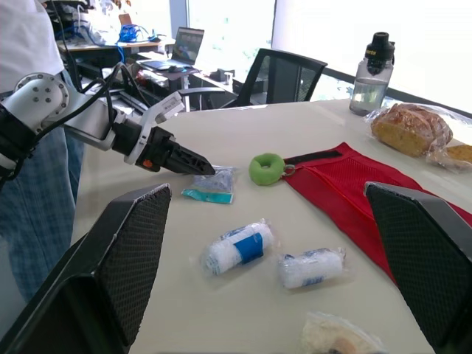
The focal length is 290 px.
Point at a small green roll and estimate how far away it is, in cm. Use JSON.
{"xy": [266, 167], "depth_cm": 49.4}
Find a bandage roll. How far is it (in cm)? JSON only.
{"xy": [241, 245], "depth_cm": 31.9}
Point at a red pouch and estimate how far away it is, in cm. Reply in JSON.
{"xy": [330, 177], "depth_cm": 46.3}
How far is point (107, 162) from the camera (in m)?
0.503
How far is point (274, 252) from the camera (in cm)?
34.2
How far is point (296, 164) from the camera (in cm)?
50.9
